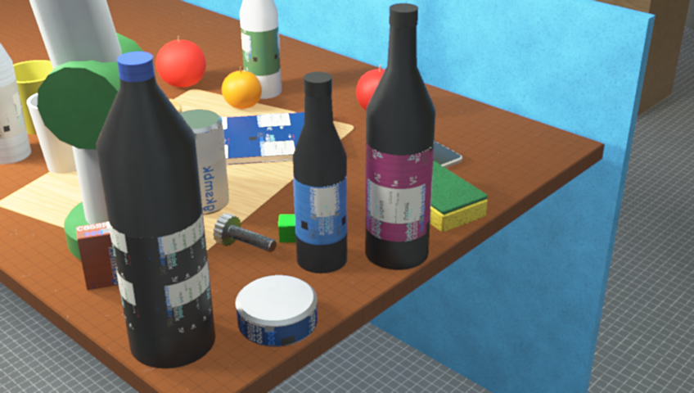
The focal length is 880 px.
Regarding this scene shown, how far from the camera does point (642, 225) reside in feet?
7.511

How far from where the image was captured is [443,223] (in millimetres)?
1080

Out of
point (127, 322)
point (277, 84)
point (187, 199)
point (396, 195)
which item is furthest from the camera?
point (277, 84)

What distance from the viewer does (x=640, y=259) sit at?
2.157 meters

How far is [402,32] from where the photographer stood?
89.8cm

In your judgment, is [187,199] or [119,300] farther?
[119,300]

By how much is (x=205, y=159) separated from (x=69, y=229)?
17.9 centimetres

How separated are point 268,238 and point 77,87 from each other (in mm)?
275

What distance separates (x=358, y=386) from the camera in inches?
69.85

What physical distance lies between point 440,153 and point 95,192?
492 millimetres

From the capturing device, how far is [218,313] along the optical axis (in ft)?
3.121

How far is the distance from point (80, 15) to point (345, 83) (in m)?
0.647

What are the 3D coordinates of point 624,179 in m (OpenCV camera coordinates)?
(0.433, -0.026, 1.375)

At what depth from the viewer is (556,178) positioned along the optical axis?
3.978 ft

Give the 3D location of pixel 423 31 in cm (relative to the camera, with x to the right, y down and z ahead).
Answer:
(13.3, -28.6, 152.4)

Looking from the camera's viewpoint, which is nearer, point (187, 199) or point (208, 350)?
point (187, 199)

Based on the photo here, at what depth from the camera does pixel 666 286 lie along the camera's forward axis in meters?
2.061

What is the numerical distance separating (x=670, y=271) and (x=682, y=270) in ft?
0.101

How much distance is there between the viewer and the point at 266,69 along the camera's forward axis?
1.414 metres

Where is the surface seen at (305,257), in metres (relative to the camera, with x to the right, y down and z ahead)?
(-0.047, 0.070, 1.009)

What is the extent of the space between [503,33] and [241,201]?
1.768 ft

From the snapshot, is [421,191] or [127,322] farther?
[421,191]

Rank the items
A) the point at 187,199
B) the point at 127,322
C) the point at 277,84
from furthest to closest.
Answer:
the point at 277,84 → the point at 127,322 → the point at 187,199
